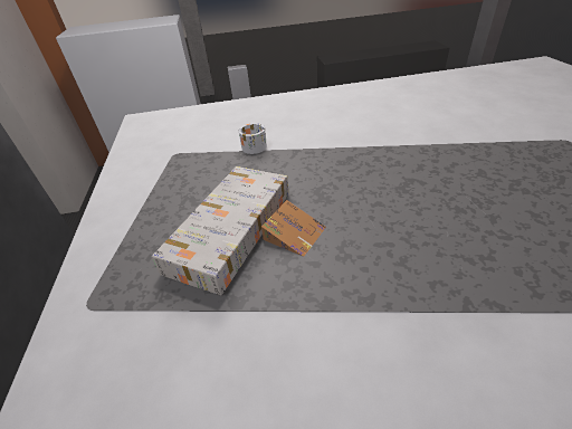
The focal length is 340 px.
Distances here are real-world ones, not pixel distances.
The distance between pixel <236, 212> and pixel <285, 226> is 5.8 cm.
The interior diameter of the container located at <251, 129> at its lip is 3.6 cm.
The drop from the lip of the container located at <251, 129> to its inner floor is 2.7 cm.
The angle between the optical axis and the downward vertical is 50 degrees.
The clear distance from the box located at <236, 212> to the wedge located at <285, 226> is 0.5 cm.
